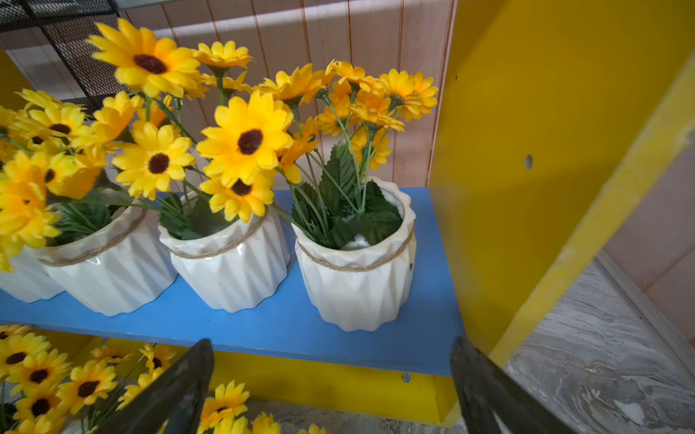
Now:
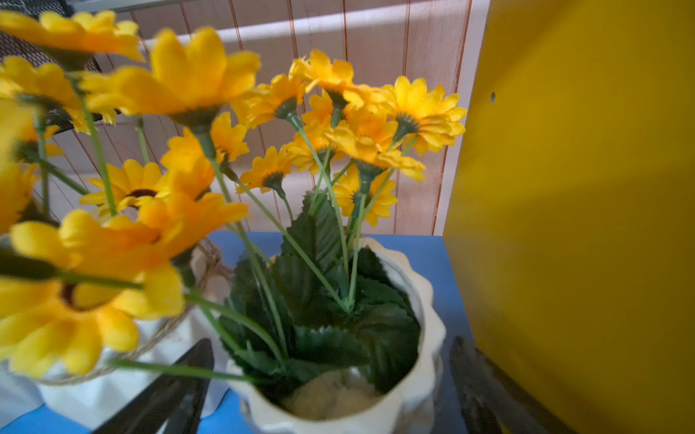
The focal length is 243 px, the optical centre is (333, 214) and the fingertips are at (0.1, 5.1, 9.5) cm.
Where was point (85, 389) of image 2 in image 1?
[211, 261]
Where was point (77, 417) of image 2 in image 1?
[202, 283]
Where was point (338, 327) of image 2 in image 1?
[358, 220]
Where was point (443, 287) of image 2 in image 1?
[426, 219]
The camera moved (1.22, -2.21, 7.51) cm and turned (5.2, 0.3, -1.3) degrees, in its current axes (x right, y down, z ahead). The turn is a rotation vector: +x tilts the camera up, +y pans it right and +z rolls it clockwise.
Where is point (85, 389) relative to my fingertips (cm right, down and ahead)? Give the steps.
Same point in image 1: (211, 261)
Lens distortion: small
Corrected for the turn = (211, 261) rotated by (-5.2, -0.3, 1.3) degrees = (205, 282)
Parallax in x = 205 - 85 = 120 px
Pixels from centre = 205 - 333 = -128 px
Depth = (focal length * move right - pixels from centre * move ahead) / parallax = (243 * 1.22 - (-128) * 7.51) / 120 = (296.46 - (-961.28)) / 120 = 1257.74 / 120 = 10.5 cm
Right of the camera ≈ -10.7 cm
Down from the camera ≈ 7.1 cm
Offset = (right, down, depth) - fingertips = (-10.7, 7.1, 10.5) - (0.1, 5.1, 9.5) = (-10.8, 2.0, 1.0) cm
Would the fingertips close on that exact spot? no
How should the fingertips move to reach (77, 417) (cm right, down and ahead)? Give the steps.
Same point in image 1: (202, 283)
Lens distortion: small
Corrected for the turn = (202, 283) rotated by (-5.2, -0.3, 1.3) degrees = (195, 305)
Parallax in x = 195 - 77 = 118 px
Pixels from centre = 195 - 333 = -138 px
Depth = (focal length * move right - pixels from centre * move ahead) / parallax = (243 * 1.22 - (-138) * 7.51) / 118 = (296.46 - (-1036.38)) / 118 = 1332.84 / 118 = 11.3 cm
Right of the camera ≈ -11.9 cm
Down from the camera ≈ 8.9 cm
Offset = (right, down, depth) - fingertips = (-11.9, 8.9, 11.3) - (0.1, 5.1, 9.5) = (-12.0, 3.8, 1.8) cm
Would the fingertips close on that exact spot? no
